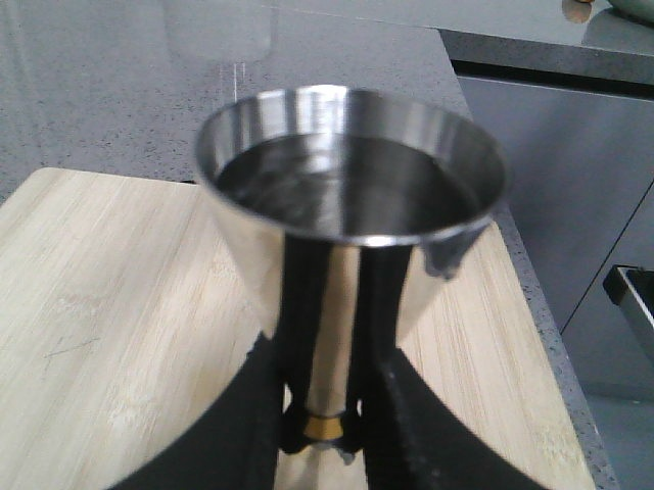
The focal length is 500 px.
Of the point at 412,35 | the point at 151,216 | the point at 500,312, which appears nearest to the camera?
the point at 500,312

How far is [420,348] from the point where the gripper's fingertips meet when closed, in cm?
11.8

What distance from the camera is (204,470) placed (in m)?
0.065

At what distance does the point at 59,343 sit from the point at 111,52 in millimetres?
372

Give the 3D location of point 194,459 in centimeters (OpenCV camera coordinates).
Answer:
(-1.8, 3.1, 6.7)

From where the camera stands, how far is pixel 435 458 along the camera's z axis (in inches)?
2.71

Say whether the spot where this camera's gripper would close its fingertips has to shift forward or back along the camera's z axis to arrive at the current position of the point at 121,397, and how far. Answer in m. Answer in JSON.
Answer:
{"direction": "forward", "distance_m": 0.073}

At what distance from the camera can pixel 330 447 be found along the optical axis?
0.103m

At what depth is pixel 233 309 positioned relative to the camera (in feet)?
0.751

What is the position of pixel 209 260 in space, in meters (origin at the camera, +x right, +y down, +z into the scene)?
(-0.059, 0.018, 0.252)

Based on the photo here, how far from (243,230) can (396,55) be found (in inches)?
21.96

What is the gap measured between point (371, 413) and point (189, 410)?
0.421 feet

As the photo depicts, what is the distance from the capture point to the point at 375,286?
71 mm

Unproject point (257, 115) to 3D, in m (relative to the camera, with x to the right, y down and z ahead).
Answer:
(-0.014, -0.021, 0.097)

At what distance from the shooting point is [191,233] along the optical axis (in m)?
0.267

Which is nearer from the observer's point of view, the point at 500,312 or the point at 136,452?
the point at 136,452

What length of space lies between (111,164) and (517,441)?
29.1cm

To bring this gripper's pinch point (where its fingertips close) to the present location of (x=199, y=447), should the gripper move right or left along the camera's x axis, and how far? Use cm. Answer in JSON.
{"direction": "left", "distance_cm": 1.6}

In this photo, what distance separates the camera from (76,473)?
0.547 ft

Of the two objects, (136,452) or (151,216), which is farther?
(151,216)

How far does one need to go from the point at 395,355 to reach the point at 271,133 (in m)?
0.049

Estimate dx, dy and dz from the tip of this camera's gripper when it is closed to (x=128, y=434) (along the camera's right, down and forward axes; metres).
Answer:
(-0.070, 0.041, 0.063)

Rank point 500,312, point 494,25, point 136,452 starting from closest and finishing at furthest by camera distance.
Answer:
1. point 136,452
2. point 500,312
3. point 494,25

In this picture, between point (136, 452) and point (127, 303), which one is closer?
point (136, 452)

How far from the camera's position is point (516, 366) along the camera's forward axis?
22.2cm

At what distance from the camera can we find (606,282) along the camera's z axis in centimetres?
47.0

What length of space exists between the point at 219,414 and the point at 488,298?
0.669ft
